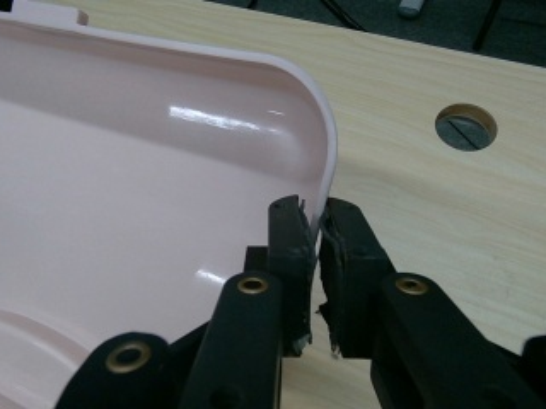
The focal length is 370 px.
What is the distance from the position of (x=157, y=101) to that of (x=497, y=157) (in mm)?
264

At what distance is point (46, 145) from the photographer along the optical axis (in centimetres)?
19.0

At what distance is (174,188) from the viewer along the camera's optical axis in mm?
173

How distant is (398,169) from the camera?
0.30m

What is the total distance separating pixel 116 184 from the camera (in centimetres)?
18.1

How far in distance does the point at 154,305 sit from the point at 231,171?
2.83 inches

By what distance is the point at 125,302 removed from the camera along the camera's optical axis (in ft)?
0.58

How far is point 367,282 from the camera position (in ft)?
0.25

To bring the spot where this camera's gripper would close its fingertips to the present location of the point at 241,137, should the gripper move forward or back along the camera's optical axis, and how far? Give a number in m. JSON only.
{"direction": "forward", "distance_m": 0.051}

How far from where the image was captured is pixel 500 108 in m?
0.31

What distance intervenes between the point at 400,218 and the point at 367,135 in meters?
0.08

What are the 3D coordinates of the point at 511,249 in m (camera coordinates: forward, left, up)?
(0.263, -0.172, -0.033)

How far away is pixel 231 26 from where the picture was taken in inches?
16.01

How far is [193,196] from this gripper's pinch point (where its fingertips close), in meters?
0.08

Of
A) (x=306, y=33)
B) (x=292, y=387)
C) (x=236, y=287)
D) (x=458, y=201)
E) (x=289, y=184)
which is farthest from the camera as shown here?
(x=306, y=33)

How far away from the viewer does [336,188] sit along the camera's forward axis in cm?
30.4

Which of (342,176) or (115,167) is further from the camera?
(342,176)

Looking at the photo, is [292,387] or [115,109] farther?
[292,387]

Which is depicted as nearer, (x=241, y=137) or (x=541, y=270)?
(x=241, y=137)

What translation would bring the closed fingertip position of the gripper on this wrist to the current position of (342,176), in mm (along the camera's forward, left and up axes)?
(196, -47, 30)

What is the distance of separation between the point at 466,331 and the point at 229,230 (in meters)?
0.12

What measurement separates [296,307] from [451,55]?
1.157 ft

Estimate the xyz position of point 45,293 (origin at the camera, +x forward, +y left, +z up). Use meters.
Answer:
(0.188, 0.115, -0.045)

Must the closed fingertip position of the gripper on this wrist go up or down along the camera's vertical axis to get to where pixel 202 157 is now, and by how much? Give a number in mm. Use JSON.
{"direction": "up", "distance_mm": 28}

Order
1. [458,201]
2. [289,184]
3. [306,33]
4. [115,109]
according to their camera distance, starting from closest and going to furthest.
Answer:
1. [289,184]
2. [115,109]
3. [458,201]
4. [306,33]

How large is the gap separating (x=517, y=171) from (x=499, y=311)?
0.11 metres

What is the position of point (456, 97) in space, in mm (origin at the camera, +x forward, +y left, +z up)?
(324, -163, 95)
